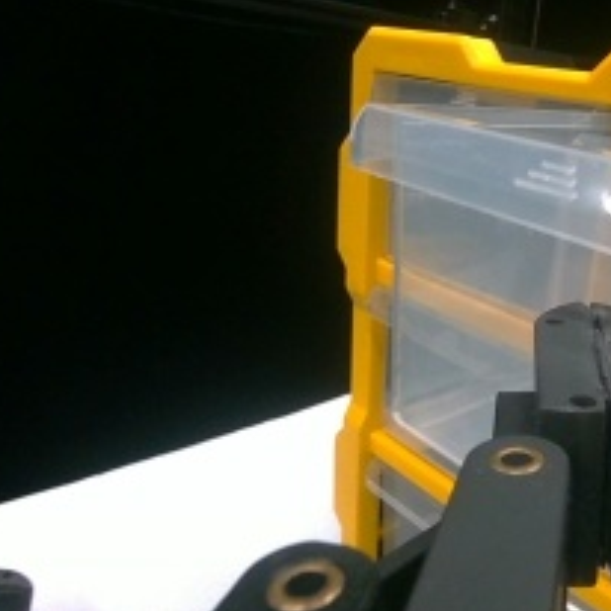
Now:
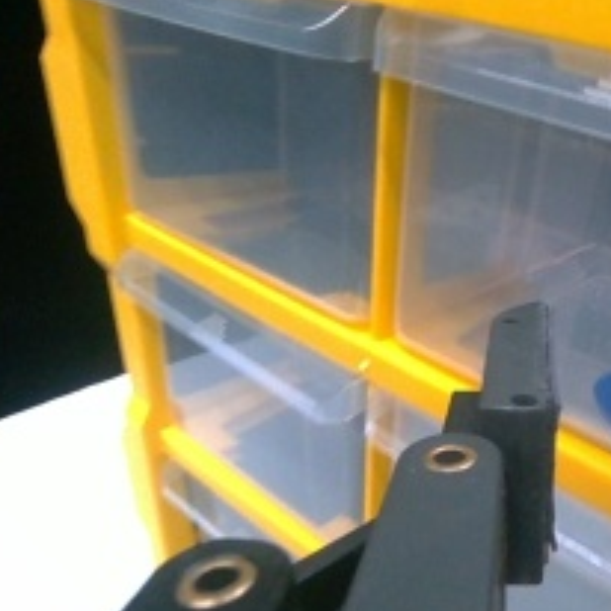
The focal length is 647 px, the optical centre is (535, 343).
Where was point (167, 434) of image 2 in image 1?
[376, 436]
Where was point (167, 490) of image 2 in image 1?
[370, 482]
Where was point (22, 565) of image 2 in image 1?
[229, 553]
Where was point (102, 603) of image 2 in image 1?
hidden
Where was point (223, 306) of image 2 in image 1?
[452, 325]
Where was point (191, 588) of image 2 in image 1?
on the gripper
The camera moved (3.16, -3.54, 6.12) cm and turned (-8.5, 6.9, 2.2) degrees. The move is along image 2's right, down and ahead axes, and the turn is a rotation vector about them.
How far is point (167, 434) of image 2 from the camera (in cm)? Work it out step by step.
Same point in image 1: (376, 436)
Lens distortion: small
Without the rotation = (376, 436) rotated by (8.5, -6.9, -2.2) degrees = (295, 349)
Parallax in x = 295 - 167 = 128 px
Pixels from centre = 295 - 535 = -240 px
Depth = (focal length * move right - pixels from centre * move ahead) / parallax = (647 * 3.16 - (-240) * 6.12) / 128 = (2044.52 - (-1468.8)) / 128 = 3513.32 / 128 = 27.4 cm
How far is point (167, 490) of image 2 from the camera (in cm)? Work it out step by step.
Same point in image 1: (370, 482)
Lens distortion: small
Without the rotation = (370, 482) rotated by (8.5, -6.9, -2.2) degrees = (292, 395)
Parallax in x = 292 - 167 = 125 px
Pixels from centre = 292 - 535 = -243 px
Depth = (focal length * move right - pixels from centre * move ahead) / parallax = (647 * 3.16 - (-243) * 6.12) / 125 = (2044.52 - (-1487.16)) / 125 = 3531.68 / 125 = 28.3 cm
